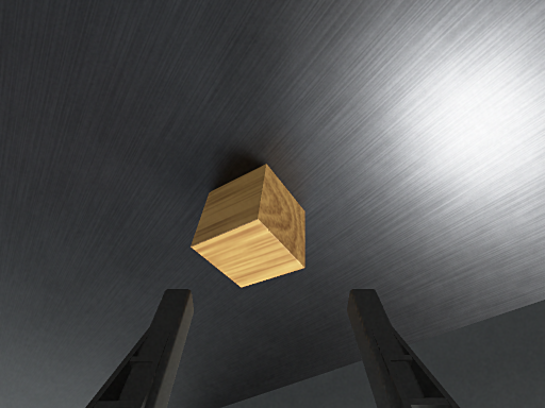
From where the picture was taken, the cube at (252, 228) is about 5 in away.
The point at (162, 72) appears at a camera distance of 5 in.
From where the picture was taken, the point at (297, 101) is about 5 in away.
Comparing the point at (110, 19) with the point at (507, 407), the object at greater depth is the point at (507, 407).
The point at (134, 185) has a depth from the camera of 7 in.
